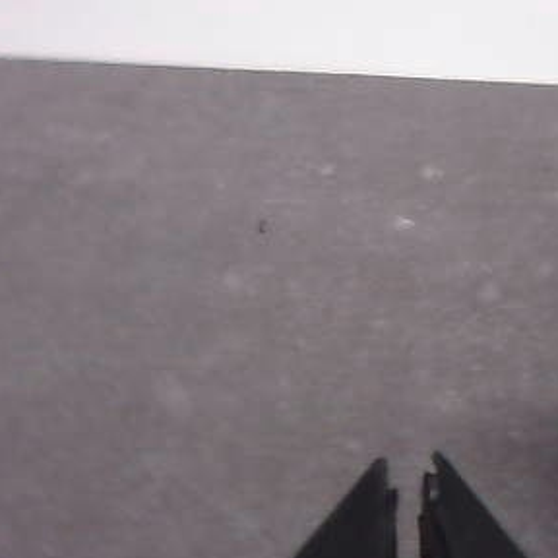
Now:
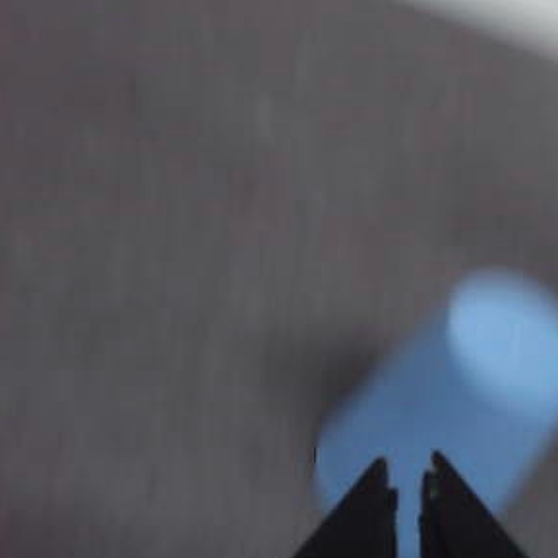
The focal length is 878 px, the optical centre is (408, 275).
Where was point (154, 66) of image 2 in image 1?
[281, 210]
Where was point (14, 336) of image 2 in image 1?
[181, 479]
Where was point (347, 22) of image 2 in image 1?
[465, 136]
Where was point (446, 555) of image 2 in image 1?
on the gripper
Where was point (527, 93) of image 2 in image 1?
out of view
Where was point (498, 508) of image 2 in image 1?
out of view
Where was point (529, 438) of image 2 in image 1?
out of view
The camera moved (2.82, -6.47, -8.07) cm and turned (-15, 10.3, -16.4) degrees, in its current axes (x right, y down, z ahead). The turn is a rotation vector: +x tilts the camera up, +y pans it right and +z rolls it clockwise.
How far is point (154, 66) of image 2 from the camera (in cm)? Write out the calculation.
In image 1: (281, 210)
Lens distortion: small
With the camera's turn undone = (281, 210) rotated by (15, -10.3, 16.4) degrees = (163, -99)
Parallax in y = -99 - 66 = -165 px
Pixels from centre = -99 - 275 = -374 px
Depth = (focal length × move down - pixels from centre × move ahead) / parallax = (878 × (-6.47) - (-374) × (-8.07)) / (-165) = (-5680.66 - 3018.18) / (-165) = -8698.84 / (-165) = 52.7 cm
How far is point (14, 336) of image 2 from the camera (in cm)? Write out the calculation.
In image 1: (181, 479)
Lens distortion: small
With the camera's turn undone = (181, 479) rotated by (15, -10.3, 16.4) degrees = (-10, 155)
Parallax in y = 155 - 336 = -181 px
Pixels from centre = 155 - 275 = -120 px
Depth = (focal length × move down - pixels from centre × move ahead) / parallax = (878 × (-6.47) - (-120) × (-8.07)) / (-181) = (-5680.66 - 968.4) / (-181) = -6649.06 / (-181) = 36.7 cm
